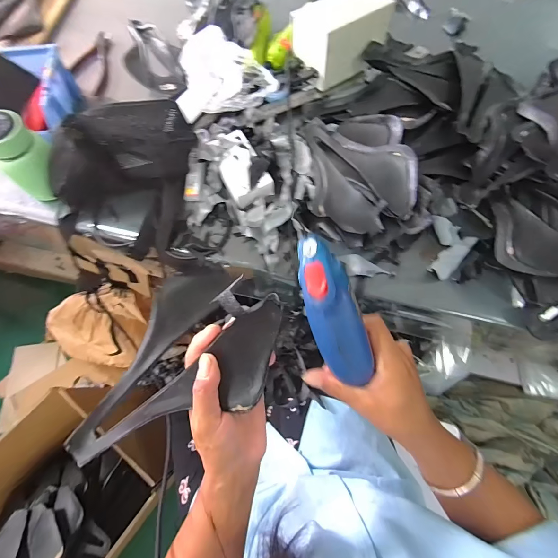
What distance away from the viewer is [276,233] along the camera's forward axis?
469 millimetres

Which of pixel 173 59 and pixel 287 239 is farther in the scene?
pixel 173 59

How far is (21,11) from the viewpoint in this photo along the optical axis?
2.103ft

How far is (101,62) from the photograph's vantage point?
0.609 metres

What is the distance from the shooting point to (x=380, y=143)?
0.484m

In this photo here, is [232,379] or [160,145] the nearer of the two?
[232,379]

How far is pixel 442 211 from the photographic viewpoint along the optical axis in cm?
49.8

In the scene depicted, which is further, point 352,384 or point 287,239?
point 287,239

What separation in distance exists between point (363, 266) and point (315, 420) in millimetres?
263

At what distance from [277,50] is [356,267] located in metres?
0.432

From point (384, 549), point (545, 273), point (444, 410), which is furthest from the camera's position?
point (444, 410)

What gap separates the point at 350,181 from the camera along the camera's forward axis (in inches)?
18.23

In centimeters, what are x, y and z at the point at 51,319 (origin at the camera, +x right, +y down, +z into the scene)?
(-80.7, 14.4, 107.2)

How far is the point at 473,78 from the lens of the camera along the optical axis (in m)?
0.536

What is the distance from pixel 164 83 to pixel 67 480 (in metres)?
0.963

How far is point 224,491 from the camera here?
262 millimetres

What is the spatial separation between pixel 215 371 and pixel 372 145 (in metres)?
0.433

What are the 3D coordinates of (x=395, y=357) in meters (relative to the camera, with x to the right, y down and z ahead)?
(0.096, 0.064, 0.249)

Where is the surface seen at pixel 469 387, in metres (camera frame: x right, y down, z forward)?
(0.709, 0.402, 1.121)

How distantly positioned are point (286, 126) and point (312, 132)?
4.9cm

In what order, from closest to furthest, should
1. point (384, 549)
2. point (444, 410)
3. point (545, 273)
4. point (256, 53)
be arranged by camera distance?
1. point (384, 549)
2. point (545, 273)
3. point (256, 53)
4. point (444, 410)

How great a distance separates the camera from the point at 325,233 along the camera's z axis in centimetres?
48.7

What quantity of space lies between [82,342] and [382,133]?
120.9cm
